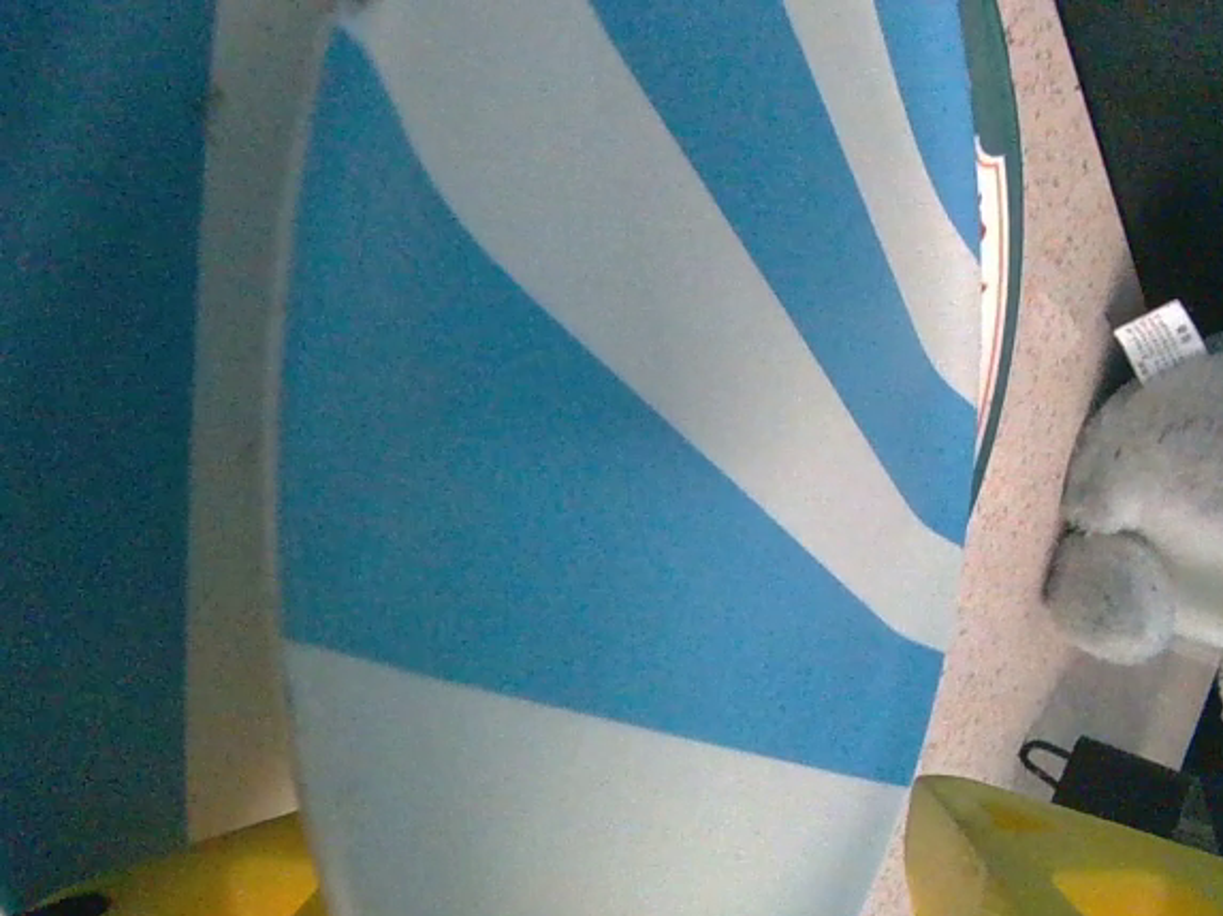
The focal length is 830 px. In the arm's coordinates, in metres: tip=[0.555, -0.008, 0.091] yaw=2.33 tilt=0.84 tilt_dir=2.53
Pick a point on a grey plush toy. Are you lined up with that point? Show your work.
Grey plush toy: at (1217, 532)
Spot straight below the gripper: (376, 618)
Gap right in the picture ≈ 0.306 m
Gap up in the picture ≈ -0.049 m, ignoring height (the point only appears above the landing spot because of the viewpoint)
Picture right, in the arm's axes = (cos(yaw), sin(yaw)) = (cos(2.33), sin(2.33)) = (-0.688, 0.725)
Picture up, in the arm's axes = (-sin(yaw), cos(yaw)) = (-0.725, -0.688)
Move = gap right × picture right + gap up × picture up = 0.306 × (-0.688, 0.725) + (-0.049) × (-0.725, -0.688) = (-0.175, 0.256) m
New position = tip + move = (0.555, -0.008) + (-0.175, 0.256) = (0.380, 0.248) m
Length of the move = √((-0.175)² + 0.256²) = 0.310 m
Lined up (within 0.02 m)? 0.310 ≥ 0.02, so no
